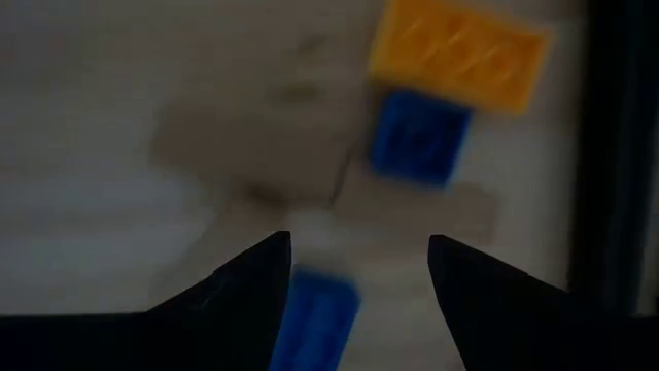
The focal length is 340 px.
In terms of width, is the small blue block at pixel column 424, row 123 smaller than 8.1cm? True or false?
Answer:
true
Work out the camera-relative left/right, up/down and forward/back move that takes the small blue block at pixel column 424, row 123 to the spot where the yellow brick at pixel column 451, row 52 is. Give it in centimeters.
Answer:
right 0.9; up 2.6; back 0.6
